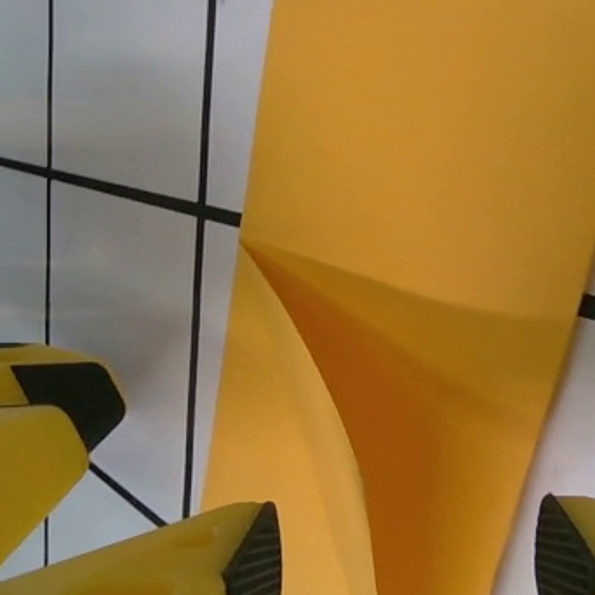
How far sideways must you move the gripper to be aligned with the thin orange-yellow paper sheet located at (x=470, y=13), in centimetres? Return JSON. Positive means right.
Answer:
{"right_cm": 1.2}
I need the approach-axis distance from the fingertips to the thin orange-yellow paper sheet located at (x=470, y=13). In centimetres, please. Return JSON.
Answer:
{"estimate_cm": 6.5}
